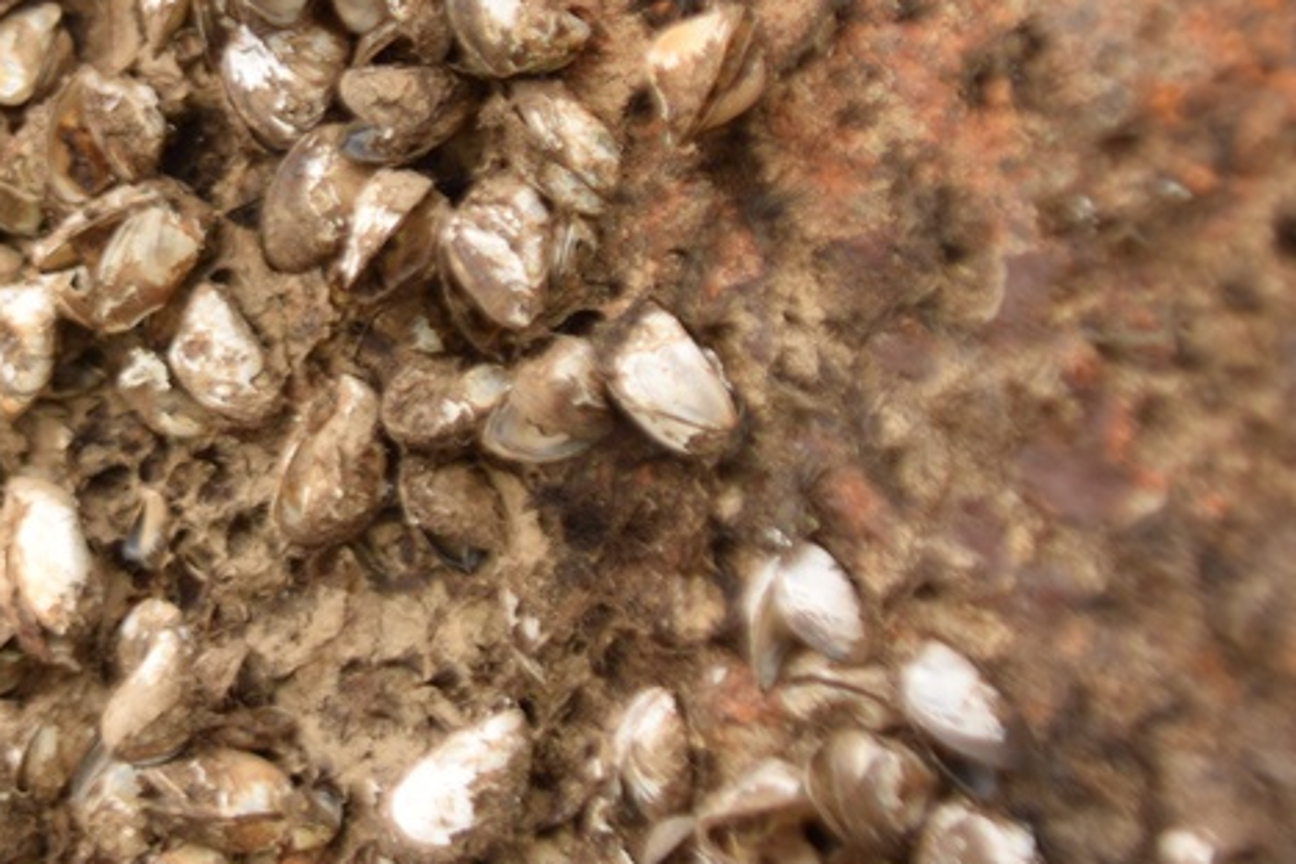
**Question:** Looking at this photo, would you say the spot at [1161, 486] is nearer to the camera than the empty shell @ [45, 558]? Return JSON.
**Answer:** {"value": true}

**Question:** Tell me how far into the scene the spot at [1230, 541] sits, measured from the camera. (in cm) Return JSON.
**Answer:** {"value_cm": 23.9}

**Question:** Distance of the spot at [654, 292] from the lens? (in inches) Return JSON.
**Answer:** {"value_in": 10.9}

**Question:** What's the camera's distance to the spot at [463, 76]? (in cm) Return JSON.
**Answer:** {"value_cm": 28.6}

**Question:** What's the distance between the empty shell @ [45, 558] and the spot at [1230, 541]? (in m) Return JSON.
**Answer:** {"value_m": 0.124}

